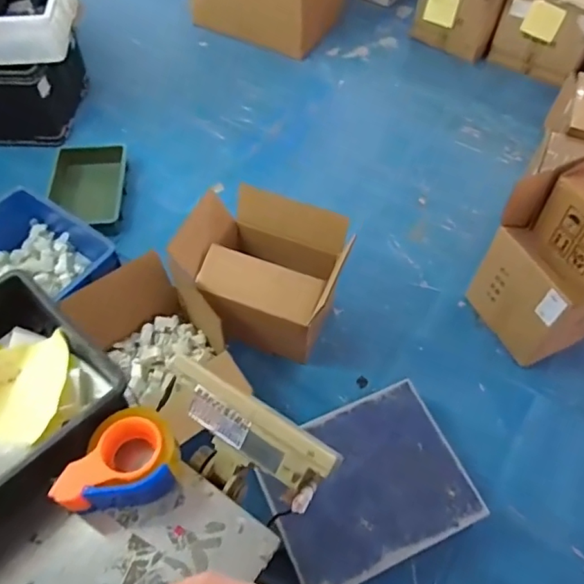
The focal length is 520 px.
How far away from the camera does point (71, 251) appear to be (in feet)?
5.128

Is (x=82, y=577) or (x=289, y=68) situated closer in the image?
(x=82, y=577)

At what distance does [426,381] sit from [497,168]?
106.0 cm

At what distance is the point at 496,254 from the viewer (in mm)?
1557

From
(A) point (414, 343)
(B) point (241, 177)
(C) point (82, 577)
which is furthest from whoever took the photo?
(B) point (241, 177)

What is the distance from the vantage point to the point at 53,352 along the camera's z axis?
761 mm

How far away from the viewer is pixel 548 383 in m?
1.612

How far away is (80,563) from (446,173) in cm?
196.9

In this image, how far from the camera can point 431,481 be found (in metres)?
1.315

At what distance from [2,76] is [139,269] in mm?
1130

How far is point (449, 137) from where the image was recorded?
228.2cm

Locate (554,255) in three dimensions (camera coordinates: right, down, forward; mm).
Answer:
(762, -106, 1500)

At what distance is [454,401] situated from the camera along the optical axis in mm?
1588

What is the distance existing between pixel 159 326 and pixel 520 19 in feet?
6.926

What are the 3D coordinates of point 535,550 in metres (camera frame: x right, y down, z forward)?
(0.636, 0.677, 1.349)

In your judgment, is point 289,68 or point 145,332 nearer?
point 145,332

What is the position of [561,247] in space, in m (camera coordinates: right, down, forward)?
(0.768, -0.125, 1.470)

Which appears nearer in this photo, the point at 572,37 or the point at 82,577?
the point at 82,577

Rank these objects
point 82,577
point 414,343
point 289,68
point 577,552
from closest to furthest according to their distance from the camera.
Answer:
point 82,577 < point 577,552 < point 414,343 < point 289,68

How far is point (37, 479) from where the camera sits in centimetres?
67.1

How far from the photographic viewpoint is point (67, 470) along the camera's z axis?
2.093ft

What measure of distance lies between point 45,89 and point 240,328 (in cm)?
131.0

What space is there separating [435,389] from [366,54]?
5.924 ft
